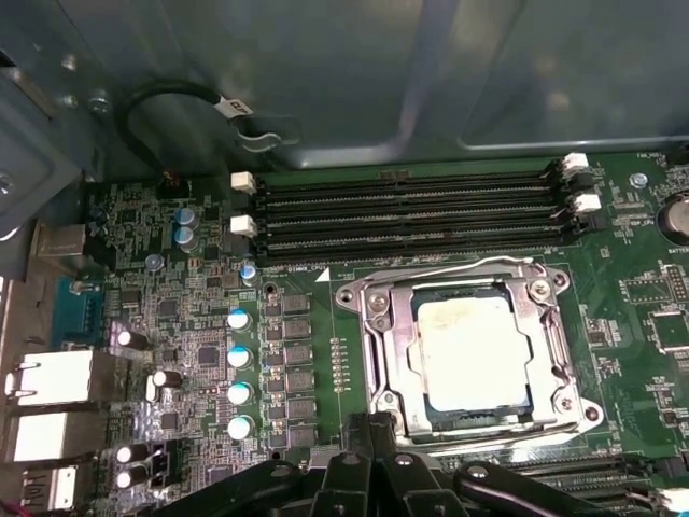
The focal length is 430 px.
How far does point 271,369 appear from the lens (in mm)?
173

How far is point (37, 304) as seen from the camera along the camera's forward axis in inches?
6.17

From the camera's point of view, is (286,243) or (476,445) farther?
(286,243)

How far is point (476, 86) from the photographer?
0.531 ft

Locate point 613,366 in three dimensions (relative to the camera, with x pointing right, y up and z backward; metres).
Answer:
(0.114, -0.043, -0.179)

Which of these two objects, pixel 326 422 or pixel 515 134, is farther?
pixel 515 134

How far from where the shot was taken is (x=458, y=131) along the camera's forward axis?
18.9 cm

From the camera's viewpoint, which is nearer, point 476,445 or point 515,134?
point 476,445

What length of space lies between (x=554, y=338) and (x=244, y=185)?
5.69 inches

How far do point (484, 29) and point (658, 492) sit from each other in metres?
0.17

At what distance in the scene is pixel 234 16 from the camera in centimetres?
12.7

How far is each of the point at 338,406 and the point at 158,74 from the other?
13.8 cm

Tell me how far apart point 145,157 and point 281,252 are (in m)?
0.07

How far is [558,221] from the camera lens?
0.19 m

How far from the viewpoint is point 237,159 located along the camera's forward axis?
19.4 centimetres

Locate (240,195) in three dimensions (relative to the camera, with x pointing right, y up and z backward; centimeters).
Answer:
(-4.3, 2.9, -18.0)

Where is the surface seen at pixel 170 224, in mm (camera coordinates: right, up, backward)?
(-78, 18, -193)

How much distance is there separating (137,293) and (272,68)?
108 mm

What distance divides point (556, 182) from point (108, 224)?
8.10 inches

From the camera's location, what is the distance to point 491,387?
167mm

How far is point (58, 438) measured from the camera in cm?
13.8
